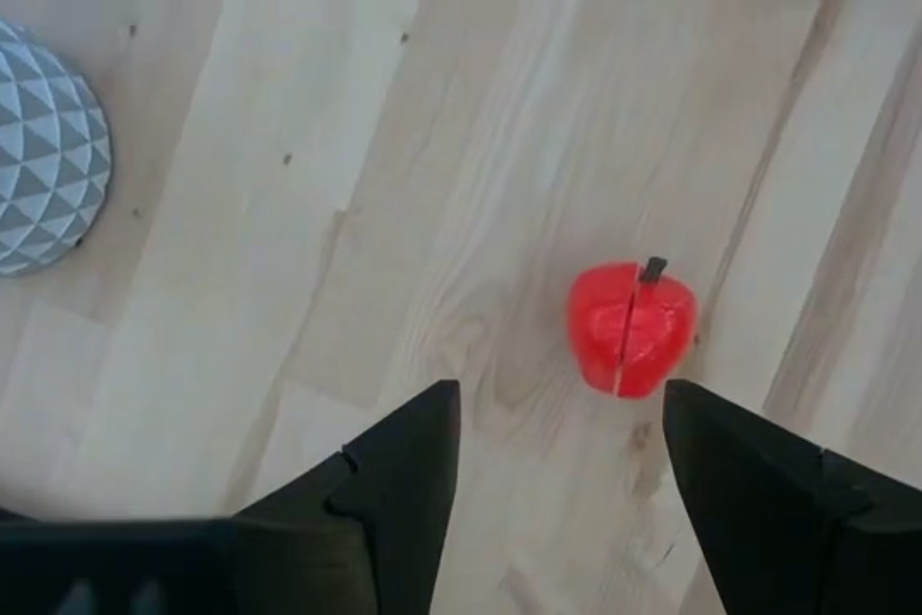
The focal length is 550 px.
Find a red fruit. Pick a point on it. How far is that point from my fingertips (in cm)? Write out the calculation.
Where the fingertips would meet: at (568, 409), depth ~ 11.0 cm
Red fruit: at (632, 310), depth ~ 22.9 cm
Forward = object depth - fingertip depth = 22.9 - 11.0 = 11.9 cm
Right of the fingertips ~ 3.8 cm
Down from the fingertips ~ -2.0 cm
Distance = sqrt(forward**2 + right**2 + down**2) = sqrt(11.9**2 + 3.8**2 + (-2.0)**2) = 12.7 cm
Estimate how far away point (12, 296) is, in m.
0.279
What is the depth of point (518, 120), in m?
0.273
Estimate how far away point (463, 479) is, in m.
0.283
